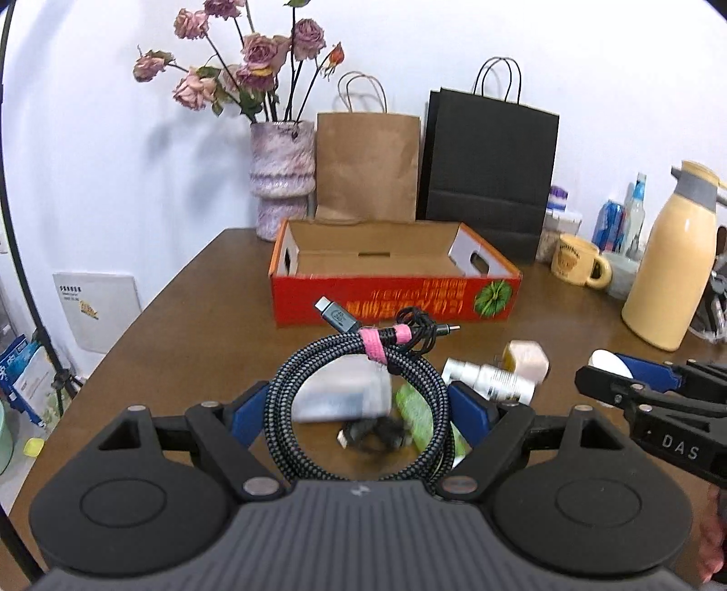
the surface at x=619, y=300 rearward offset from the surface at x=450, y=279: 14.1 cm.
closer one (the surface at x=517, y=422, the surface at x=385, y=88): The surface at x=517, y=422.
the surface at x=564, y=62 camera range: 53.2 cm.
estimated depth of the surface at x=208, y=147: 66.9 cm.
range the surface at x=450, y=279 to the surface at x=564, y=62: 65.5 cm.
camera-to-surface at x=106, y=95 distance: 56.8 cm.
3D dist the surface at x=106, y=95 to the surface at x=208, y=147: 38.0 cm.
